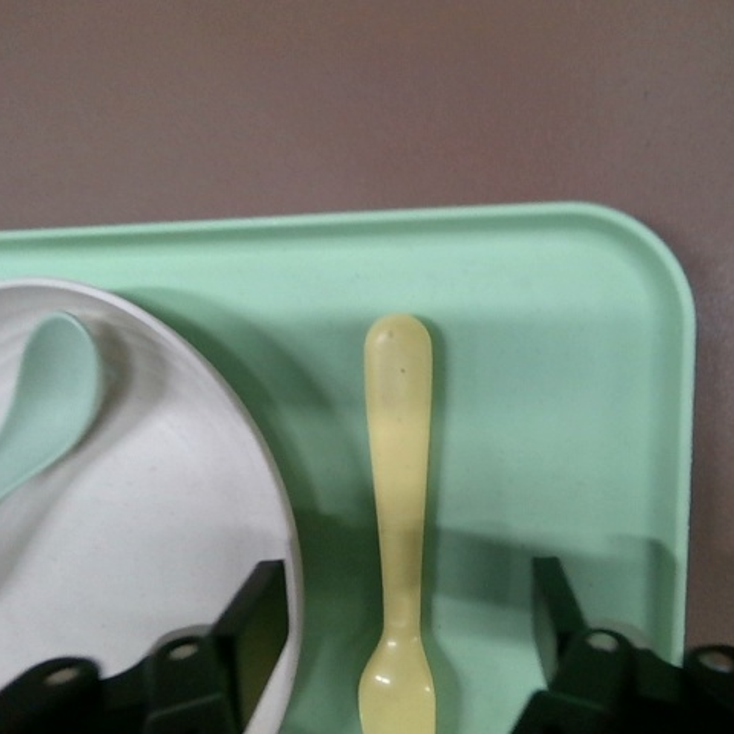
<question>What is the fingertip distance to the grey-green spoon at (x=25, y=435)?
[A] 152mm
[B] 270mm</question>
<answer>A</answer>
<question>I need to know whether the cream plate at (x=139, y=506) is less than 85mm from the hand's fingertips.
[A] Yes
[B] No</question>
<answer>B</answer>
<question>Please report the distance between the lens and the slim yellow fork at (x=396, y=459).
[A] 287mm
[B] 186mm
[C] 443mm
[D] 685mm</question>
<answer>B</answer>
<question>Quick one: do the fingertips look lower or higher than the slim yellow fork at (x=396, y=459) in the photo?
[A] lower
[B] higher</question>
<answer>A</answer>
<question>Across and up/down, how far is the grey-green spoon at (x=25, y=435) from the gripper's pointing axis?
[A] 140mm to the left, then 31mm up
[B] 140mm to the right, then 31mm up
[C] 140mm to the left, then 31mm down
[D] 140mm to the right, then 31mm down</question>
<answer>A</answer>
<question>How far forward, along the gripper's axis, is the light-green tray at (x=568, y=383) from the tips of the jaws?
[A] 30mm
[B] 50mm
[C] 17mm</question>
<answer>C</answer>
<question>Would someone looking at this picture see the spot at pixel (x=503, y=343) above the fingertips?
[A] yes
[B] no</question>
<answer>A</answer>
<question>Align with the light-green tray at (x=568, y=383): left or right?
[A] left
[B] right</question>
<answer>B</answer>
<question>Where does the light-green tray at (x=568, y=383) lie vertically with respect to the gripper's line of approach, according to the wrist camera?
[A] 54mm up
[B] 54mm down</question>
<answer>A</answer>
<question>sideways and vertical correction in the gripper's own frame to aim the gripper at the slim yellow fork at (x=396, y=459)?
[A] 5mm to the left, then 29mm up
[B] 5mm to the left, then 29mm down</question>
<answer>A</answer>
